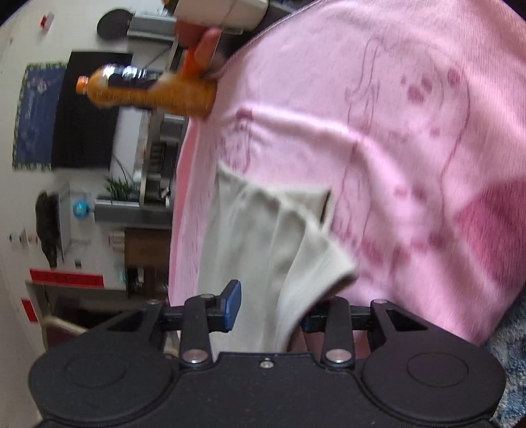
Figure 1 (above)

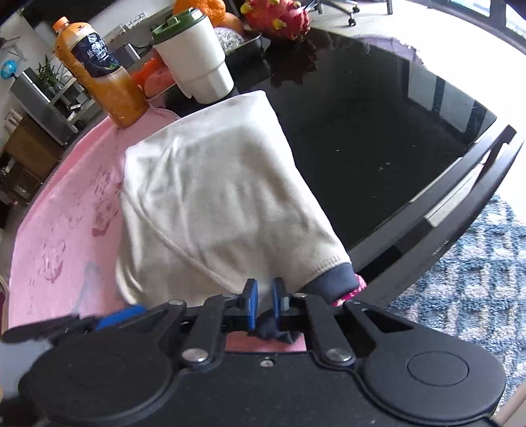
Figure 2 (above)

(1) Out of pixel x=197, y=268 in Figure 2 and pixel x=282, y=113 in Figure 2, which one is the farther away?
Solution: Pixel x=282, y=113 in Figure 2 is the more distant one.
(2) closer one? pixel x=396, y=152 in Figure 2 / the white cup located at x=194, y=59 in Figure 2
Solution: Closer: pixel x=396, y=152 in Figure 2
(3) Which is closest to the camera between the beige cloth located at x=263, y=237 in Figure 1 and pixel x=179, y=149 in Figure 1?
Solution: Closer: the beige cloth located at x=263, y=237 in Figure 1
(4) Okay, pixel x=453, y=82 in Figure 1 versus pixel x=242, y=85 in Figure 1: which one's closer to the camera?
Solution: That would be pixel x=453, y=82 in Figure 1.
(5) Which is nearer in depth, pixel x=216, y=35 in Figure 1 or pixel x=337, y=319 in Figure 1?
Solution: Pretty sure it's pixel x=337, y=319 in Figure 1.
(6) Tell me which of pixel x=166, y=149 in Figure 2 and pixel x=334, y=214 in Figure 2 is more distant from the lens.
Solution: That's pixel x=166, y=149 in Figure 2.
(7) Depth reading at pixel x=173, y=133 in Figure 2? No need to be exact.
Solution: 10 in from the camera.
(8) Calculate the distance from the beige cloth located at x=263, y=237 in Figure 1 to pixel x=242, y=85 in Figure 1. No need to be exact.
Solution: roughly 10 in
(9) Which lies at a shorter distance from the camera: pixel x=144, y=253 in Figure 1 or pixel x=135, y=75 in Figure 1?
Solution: Pixel x=135, y=75 in Figure 1 is closest.
